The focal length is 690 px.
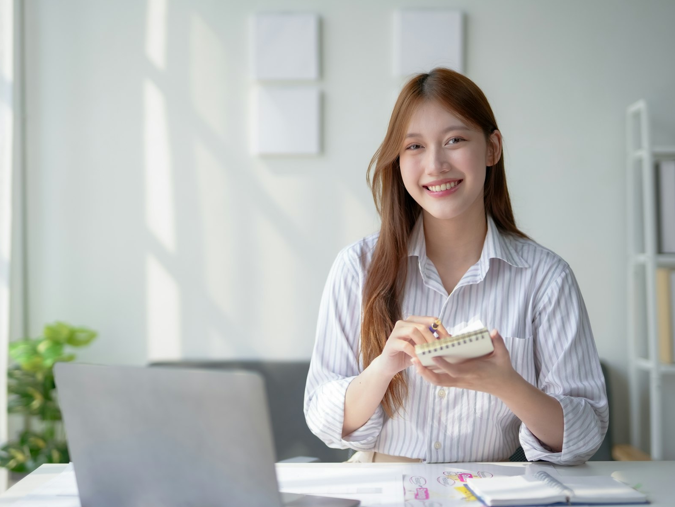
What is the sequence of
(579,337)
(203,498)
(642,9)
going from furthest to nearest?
(642,9) > (579,337) > (203,498)

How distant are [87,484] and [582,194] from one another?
7.19 feet

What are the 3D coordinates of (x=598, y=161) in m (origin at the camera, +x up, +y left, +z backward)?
(0.35, -1.00, -2.61)

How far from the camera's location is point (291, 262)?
2.66 metres

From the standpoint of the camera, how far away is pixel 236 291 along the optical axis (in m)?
2.66

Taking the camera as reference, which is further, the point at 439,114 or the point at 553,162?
the point at 553,162

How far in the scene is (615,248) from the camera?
2.61 m

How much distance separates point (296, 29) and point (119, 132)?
789mm

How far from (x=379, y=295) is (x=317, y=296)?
1.21 metres

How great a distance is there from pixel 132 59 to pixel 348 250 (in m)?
1.56

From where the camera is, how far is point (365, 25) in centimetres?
262

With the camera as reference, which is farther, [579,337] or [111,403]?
[579,337]

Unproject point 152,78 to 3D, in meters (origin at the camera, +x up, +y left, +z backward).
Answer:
(0.68, 0.72, -2.66)

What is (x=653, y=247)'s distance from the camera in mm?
2389

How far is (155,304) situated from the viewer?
266 centimetres

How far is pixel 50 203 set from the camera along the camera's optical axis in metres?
2.67

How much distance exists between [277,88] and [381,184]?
1191 millimetres

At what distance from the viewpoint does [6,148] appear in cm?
248

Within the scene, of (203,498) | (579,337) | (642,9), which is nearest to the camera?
(203,498)

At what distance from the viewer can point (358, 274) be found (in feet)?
4.97

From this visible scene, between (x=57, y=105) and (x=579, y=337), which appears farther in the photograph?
(x=57, y=105)

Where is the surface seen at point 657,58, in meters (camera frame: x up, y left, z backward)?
(0.74, -1.22, -2.60)

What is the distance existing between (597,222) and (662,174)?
0.30m
